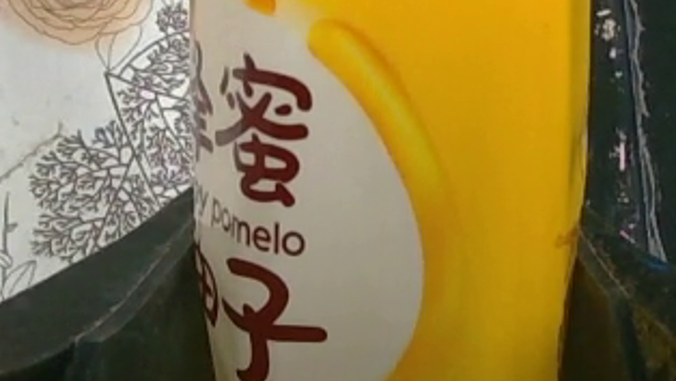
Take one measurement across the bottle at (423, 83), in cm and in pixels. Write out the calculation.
Actual span ≈ 4.1 cm
Edge pixels: (196, 83), (586, 83)
Span in the image = 586 − 196 = 390 px
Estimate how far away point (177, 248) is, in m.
0.105
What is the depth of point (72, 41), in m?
0.230
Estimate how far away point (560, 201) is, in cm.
9.1
